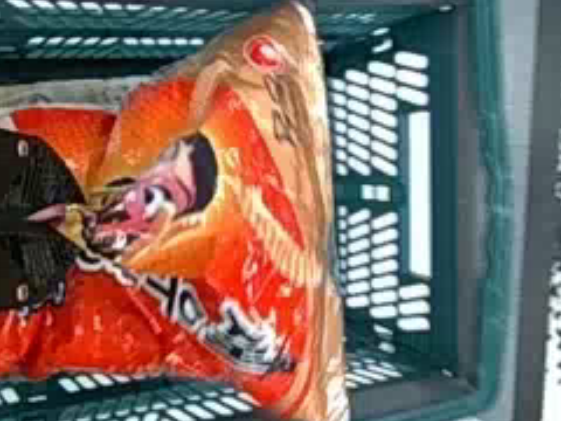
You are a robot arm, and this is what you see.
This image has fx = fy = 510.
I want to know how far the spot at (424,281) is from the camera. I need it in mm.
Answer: 277 millimetres
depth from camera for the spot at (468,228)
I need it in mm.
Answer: 238 millimetres
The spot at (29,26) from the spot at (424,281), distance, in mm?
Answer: 233 millimetres
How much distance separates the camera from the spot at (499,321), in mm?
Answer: 237 millimetres
